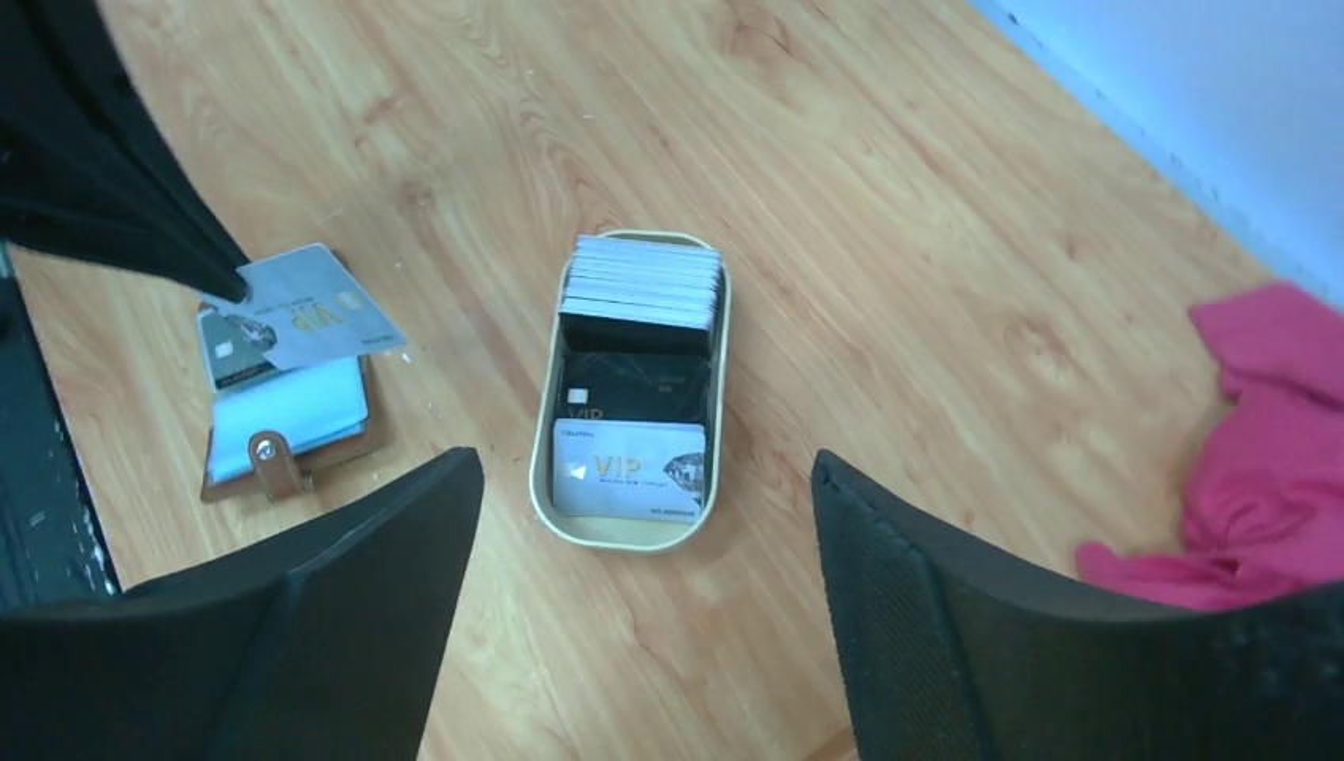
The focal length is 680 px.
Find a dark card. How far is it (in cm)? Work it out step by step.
Pixel: (618, 387)
Edge pixels: (561, 384), (707, 390)
Size in the image = sqrt((707 - 561)^2 + (390 - 384)^2) = 146 px
Real size ≈ 8.6 cm
Depth = focal length * real size / size in the image = 680 * 8.6 / 146 = 40.1 cm
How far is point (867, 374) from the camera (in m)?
0.424
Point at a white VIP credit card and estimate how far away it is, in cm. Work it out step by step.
Pixel: (628, 463)
Edge pixels: (626, 518), (631, 423)
Size in the image = sqrt((631 - 626)^2 + (518 - 423)^2) = 95 px
Real size ≈ 5.6 cm
Depth = focal length * real size / size in the image = 680 * 5.6 / 95 = 40.1 cm
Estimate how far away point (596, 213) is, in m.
0.476
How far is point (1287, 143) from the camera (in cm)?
41.2
